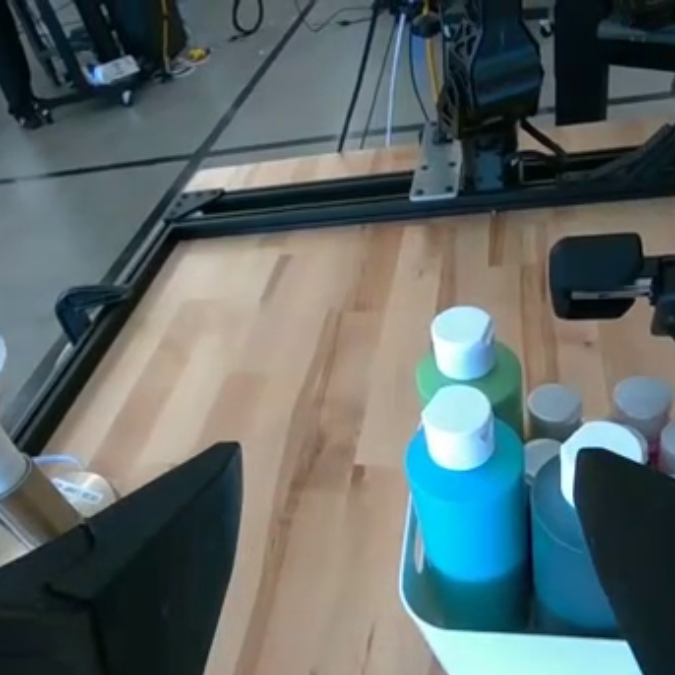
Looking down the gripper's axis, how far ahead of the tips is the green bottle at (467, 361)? About 17 cm
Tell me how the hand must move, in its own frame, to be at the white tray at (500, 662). Right: 6 cm / down: 17 cm / forward: 13 cm
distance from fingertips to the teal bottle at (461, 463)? About 14 cm
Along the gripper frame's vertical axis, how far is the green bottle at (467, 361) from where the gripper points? Down: 4 cm
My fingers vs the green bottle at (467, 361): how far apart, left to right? Right: 4 cm
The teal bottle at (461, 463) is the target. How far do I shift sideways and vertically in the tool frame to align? Right: 3 cm / down: 7 cm
